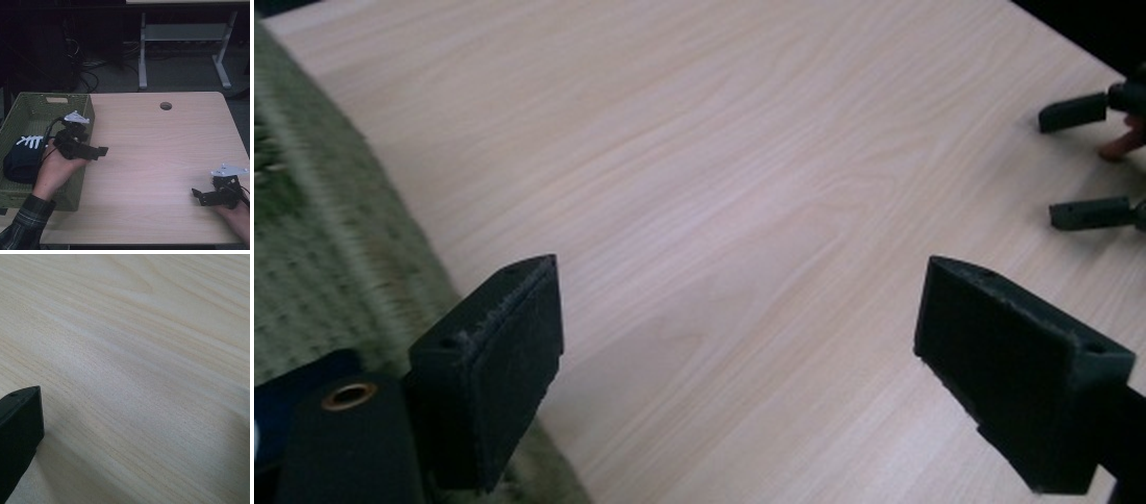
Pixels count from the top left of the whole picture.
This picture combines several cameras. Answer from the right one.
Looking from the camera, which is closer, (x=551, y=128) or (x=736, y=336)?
(x=736, y=336)

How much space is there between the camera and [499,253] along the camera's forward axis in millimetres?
263

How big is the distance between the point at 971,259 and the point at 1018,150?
0.12 metres

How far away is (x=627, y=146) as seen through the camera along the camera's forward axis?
307 mm

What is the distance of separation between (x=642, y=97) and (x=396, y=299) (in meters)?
0.24

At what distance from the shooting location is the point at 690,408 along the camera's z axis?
0.24 meters

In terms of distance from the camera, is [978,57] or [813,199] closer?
[813,199]

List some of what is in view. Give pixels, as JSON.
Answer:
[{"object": "basket", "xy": [328, 240]}]

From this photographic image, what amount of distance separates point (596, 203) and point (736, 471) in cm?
17.4

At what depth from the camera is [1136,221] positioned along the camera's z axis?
0.29 m

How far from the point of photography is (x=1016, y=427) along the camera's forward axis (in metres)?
0.07

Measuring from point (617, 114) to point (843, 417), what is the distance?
0.24 metres

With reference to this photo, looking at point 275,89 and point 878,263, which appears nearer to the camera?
point 275,89

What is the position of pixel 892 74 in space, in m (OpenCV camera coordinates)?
(0.158, -0.146, 0.373)

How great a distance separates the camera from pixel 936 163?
1.103ft

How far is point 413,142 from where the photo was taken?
0.29m

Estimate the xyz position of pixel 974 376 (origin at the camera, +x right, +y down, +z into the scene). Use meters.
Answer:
(0.048, 0.022, 0.079)

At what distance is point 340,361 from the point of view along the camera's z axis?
201 millimetres
